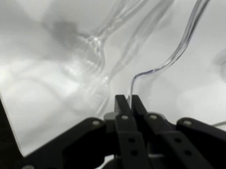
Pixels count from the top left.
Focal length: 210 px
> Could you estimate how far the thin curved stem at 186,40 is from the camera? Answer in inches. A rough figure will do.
12
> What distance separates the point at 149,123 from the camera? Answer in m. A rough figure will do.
0.13
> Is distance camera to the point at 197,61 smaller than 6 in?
no
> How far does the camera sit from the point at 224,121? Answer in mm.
398
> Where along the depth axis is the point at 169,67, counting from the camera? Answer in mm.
315
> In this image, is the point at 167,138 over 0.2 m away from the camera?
no
